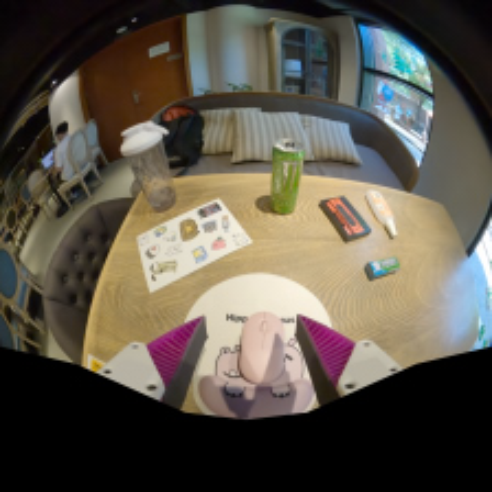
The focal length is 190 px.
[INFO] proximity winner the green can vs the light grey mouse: the light grey mouse
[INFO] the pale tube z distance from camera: 37.8 cm
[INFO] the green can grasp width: 4.9 cm
